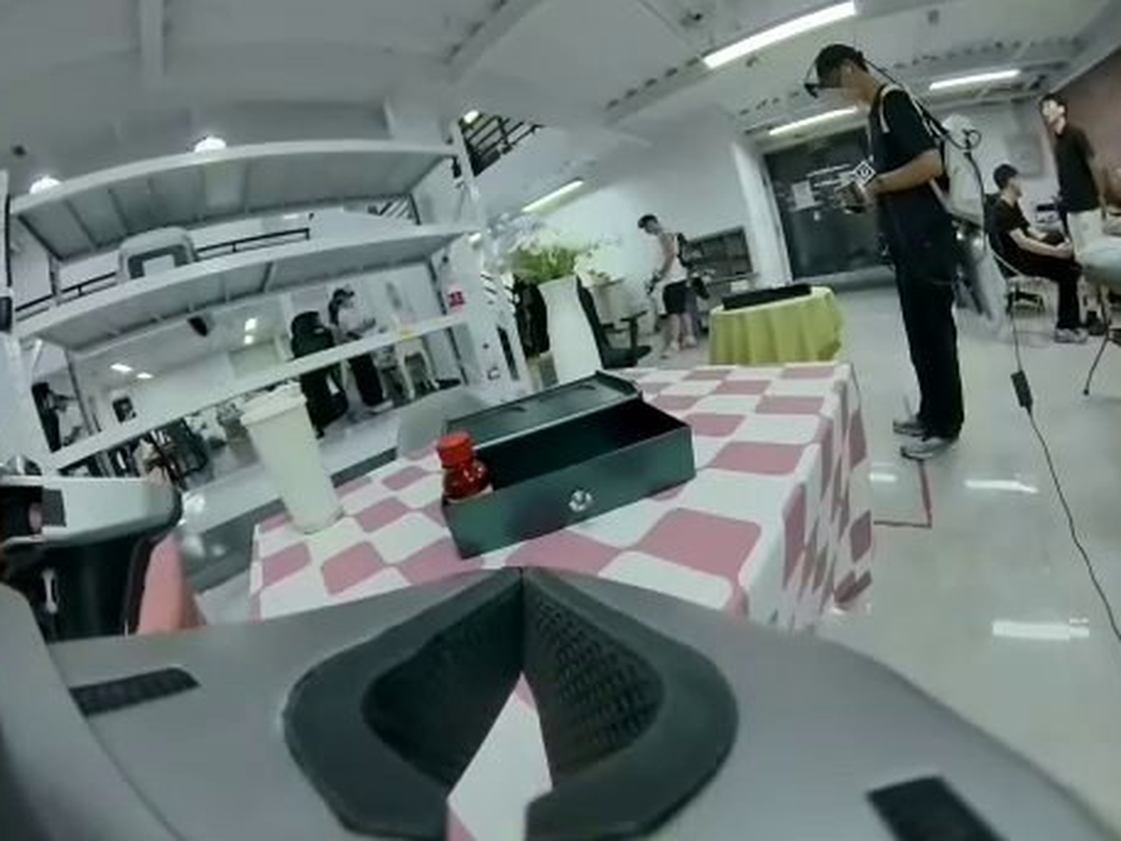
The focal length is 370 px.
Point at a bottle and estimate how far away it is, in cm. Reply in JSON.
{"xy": [459, 471], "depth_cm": 32.7}
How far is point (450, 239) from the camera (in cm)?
186.0
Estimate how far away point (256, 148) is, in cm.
110.2
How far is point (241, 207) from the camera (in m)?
1.472
